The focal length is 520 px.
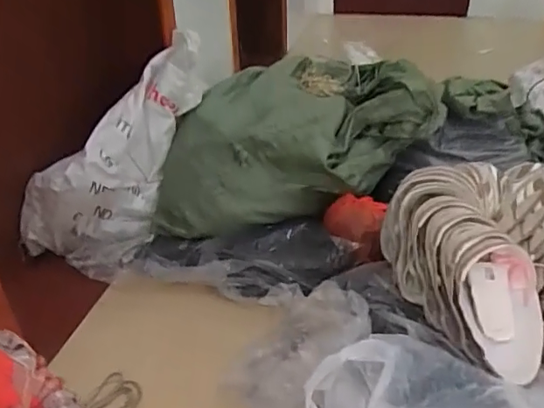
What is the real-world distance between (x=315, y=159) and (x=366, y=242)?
22.3 centimetres

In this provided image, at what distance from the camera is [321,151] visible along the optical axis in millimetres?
1371

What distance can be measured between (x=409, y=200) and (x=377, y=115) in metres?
0.355

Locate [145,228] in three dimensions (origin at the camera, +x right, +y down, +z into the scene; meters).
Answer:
(-0.316, 0.060, 1.303)

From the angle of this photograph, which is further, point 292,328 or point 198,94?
point 198,94

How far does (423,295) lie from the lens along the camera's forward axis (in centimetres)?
92.4

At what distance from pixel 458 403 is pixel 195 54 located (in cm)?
97.7

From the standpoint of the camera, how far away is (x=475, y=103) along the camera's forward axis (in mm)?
1492

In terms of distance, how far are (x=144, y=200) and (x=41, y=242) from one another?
0.295 metres

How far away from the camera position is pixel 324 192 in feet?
3.833

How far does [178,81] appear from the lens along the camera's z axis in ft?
4.585

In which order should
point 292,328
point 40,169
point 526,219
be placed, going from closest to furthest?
point 292,328, point 526,219, point 40,169

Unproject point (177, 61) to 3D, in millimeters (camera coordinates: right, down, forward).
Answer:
(-243, -367, 1348)

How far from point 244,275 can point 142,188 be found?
0.352 meters

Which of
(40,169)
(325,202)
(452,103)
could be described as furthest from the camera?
(452,103)

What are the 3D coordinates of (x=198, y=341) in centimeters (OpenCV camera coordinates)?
(-14.1, 26.4, 100.7)

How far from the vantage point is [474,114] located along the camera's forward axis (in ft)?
4.850

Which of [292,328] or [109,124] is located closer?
[292,328]

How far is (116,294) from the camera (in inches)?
51.63

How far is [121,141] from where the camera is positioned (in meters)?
1.284

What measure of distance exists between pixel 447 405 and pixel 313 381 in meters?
0.185

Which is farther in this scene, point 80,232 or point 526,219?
point 80,232

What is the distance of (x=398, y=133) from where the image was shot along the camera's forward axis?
1290 mm
